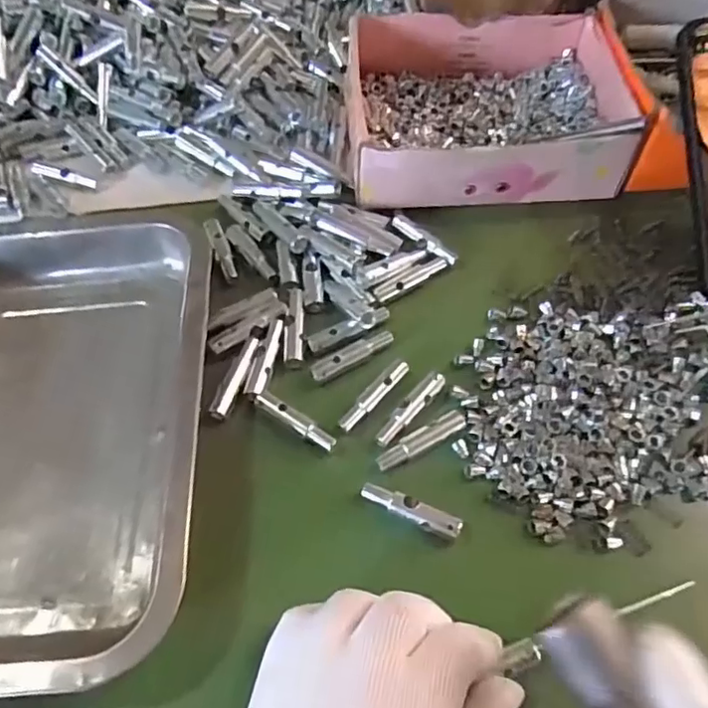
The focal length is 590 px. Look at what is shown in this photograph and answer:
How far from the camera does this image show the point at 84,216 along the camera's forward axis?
0.403 meters

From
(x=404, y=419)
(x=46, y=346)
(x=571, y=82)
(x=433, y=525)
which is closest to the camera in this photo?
(x=433, y=525)

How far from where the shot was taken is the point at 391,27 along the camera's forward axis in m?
0.416

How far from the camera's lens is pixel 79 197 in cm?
42.3

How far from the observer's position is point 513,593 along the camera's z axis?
0.937 ft

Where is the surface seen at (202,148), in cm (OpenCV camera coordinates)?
(-10.9, -14.8, 42.9)

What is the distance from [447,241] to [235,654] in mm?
265

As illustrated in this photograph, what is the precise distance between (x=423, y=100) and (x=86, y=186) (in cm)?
25.2

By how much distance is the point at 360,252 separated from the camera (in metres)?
0.371

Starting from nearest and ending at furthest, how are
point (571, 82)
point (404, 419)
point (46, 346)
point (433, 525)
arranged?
point (433, 525) < point (404, 419) < point (46, 346) < point (571, 82)

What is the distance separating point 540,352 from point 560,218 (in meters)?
0.105

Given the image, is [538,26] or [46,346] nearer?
[46,346]

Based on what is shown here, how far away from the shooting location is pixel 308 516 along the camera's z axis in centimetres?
30.5

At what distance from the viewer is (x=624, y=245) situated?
0.376 m

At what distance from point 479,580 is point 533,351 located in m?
0.129

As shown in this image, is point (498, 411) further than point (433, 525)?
Yes

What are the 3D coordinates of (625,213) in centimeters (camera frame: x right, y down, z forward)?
(17.8, -9.2, 38.9)

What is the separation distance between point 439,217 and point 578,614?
0.867ft

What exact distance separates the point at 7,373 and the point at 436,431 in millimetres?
256

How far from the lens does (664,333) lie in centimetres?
34.0

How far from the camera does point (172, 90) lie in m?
0.443

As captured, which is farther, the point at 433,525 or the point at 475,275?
the point at 475,275

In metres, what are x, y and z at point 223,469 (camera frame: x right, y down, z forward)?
(-0.070, 0.062, 0.317)
